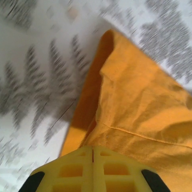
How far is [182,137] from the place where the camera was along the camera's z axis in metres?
0.205

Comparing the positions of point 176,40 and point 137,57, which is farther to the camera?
point 176,40

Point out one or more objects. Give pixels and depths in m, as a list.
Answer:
- fabric [148, 108]: 0.172 m

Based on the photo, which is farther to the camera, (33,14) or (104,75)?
(104,75)

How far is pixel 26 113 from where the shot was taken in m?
0.115

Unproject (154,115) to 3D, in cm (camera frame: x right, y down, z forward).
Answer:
(6.6, 2.1, 17.7)

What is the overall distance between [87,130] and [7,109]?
6.4 centimetres

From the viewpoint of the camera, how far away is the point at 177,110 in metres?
0.197

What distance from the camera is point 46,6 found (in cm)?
11.8

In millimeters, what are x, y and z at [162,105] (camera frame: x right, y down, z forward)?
(77, 11, 183)

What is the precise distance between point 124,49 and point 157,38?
0.201 ft

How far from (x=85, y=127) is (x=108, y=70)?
0.055m

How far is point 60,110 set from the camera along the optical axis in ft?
0.423

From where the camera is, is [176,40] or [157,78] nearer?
[157,78]

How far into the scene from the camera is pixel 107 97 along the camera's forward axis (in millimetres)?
143

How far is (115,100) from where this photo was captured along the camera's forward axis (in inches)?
5.88

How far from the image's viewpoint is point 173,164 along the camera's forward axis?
0.196 meters

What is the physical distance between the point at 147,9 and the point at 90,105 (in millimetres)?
126
